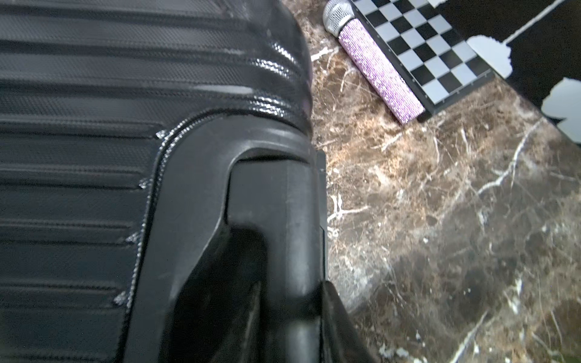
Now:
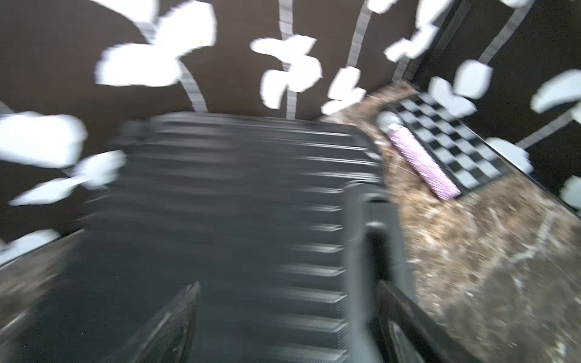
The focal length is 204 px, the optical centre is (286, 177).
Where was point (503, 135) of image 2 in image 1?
[489, 31]
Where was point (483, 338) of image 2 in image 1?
[435, 290]
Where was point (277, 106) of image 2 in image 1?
out of view
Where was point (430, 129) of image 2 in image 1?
[393, 21]
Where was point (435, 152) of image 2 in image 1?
[397, 55]
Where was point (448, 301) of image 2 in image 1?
[399, 252]
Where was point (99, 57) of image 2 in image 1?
out of view
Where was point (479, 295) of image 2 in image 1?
[436, 240]
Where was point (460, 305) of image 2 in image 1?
[413, 256]
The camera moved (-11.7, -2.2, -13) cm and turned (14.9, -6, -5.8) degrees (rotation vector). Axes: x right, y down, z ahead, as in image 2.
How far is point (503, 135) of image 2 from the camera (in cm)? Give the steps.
Same point in image 1: (489, 31)
Lens distortion: small, but non-square pixels can throw off triangulation
Depth ~ 54.0 cm
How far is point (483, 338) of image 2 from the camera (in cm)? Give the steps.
Same point in image 1: (435, 290)
Lens distortion: small, but non-square pixels can throw off triangulation
Depth ~ 33.8 cm
